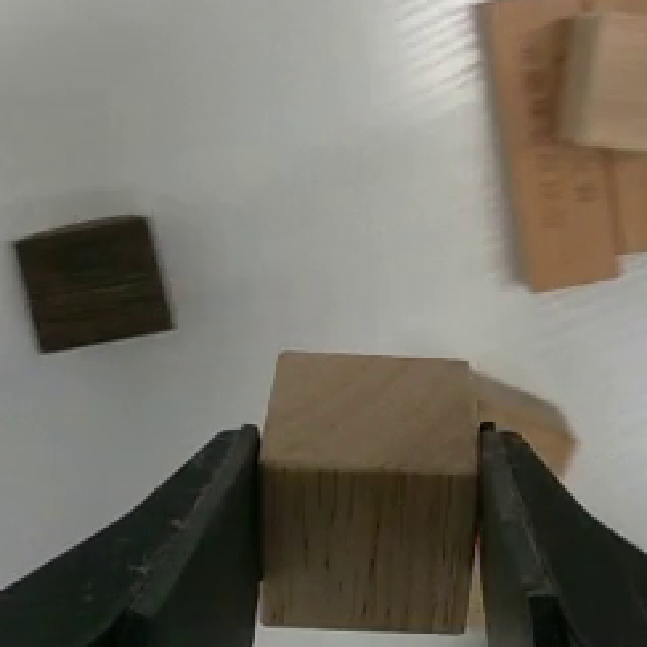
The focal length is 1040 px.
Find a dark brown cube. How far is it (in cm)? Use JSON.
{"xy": [94, 282], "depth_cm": 25.9}
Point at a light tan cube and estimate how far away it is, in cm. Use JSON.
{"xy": [369, 521], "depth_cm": 13.0}
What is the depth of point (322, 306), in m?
0.281
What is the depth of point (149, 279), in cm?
26.1
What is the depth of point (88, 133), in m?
0.266
